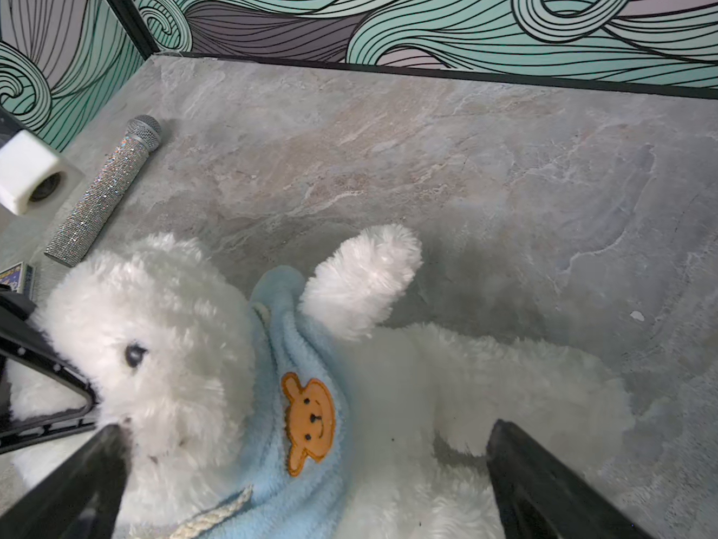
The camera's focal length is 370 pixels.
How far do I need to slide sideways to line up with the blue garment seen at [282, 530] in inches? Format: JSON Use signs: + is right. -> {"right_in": -0.3}
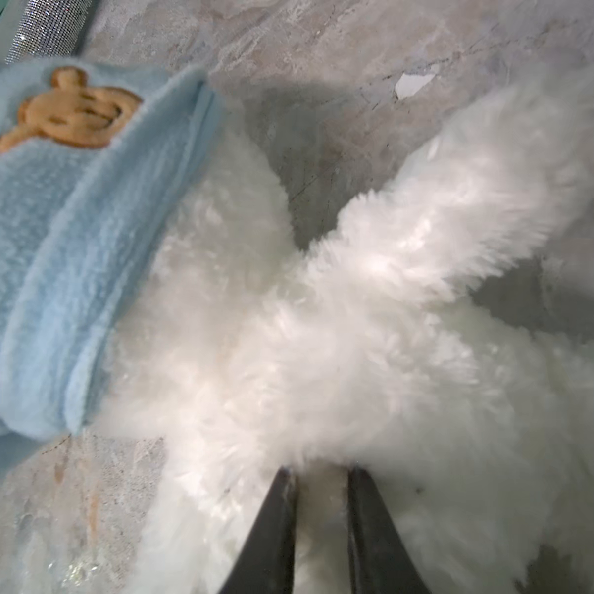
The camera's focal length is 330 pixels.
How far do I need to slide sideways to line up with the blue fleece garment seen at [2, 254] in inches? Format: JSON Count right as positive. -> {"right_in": -3.0}
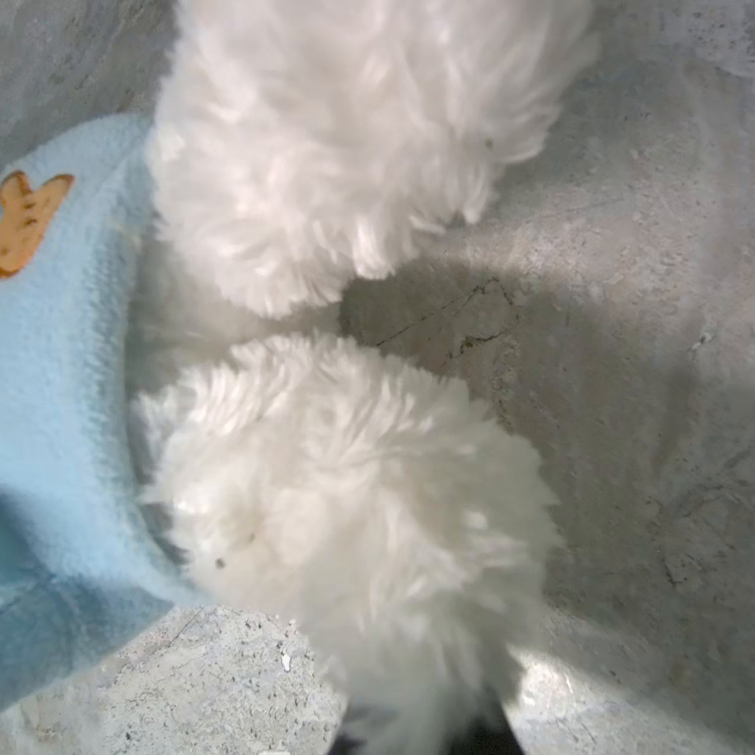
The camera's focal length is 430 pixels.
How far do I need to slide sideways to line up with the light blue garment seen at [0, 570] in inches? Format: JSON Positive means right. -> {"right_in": -3.8}
